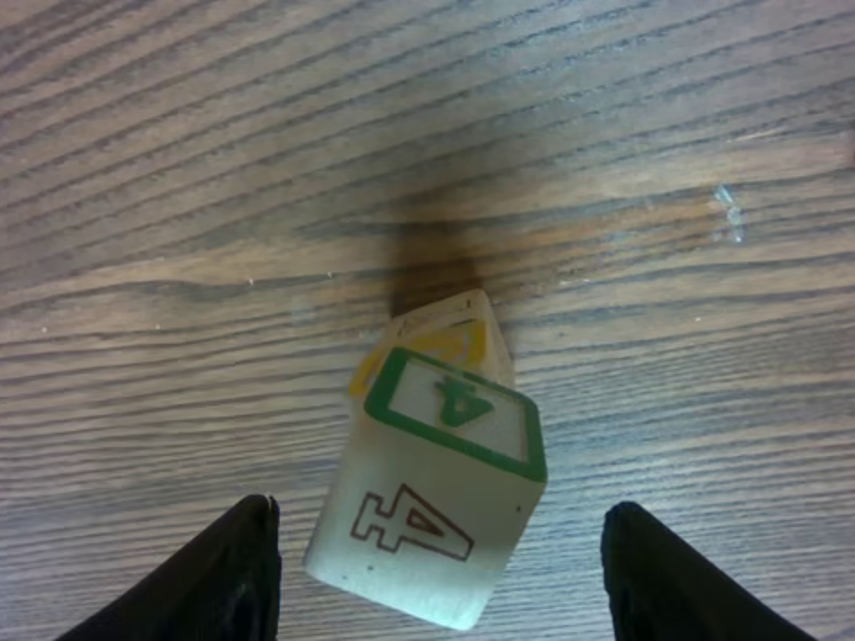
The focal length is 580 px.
Relative to the camera, the pale wooden cube at (x=440, y=478) sits at a depth of 8 centimetres.
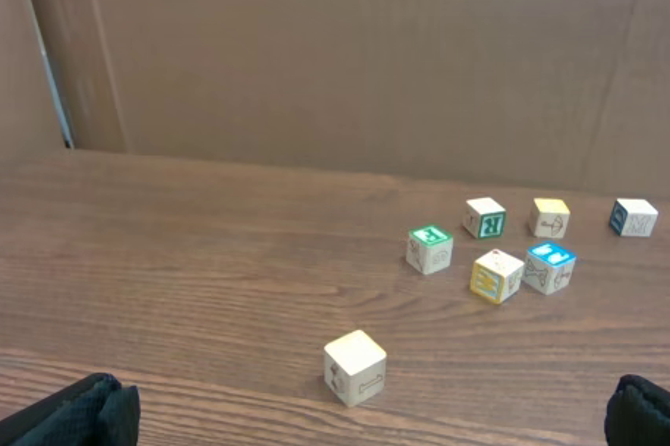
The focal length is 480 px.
Relative to the camera, the green-faced cube at (x=428, y=254) sits at a depth of 42 centimetres.
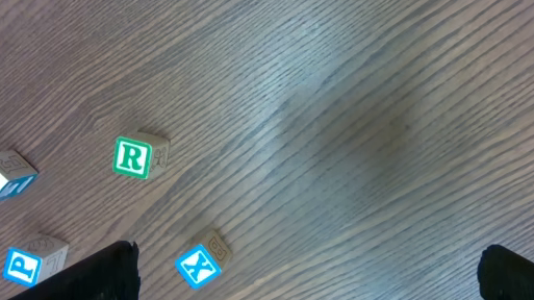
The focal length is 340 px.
Relative to the camera, the green-faced cube at (x=141, y=148) sits at a depth of 27 centimetres.
